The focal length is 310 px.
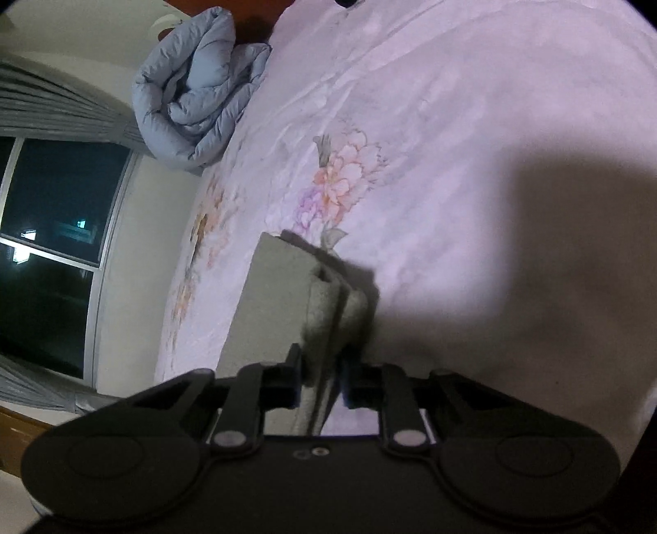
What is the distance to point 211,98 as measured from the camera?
66.3 cm

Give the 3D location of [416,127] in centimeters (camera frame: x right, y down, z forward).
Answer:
(5.0, -8.1, 14.1)

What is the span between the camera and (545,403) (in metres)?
0.067

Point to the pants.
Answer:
(279, 296)

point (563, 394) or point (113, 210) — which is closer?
point (563, 394)

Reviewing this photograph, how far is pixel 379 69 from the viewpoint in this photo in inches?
7.31

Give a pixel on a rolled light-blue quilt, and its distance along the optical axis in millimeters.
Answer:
[197, 90], 649 millimeters

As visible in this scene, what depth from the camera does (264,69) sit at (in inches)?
27.03

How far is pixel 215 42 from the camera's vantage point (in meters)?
0.582

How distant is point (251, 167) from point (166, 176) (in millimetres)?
1398

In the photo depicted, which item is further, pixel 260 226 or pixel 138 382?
pixel 138 382

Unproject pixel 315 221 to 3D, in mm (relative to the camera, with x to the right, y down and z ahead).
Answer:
(-5, -41, 203)

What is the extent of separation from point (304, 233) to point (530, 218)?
5.90 inches

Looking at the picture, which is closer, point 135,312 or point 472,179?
point 472,179

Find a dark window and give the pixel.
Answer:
(53, 230)

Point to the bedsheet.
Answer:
[452,123]

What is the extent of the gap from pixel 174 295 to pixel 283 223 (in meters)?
0.780

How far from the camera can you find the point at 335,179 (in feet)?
0.642

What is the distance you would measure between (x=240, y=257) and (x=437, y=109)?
256mm

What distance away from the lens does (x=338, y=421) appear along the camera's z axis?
0.131m

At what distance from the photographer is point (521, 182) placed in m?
0.088
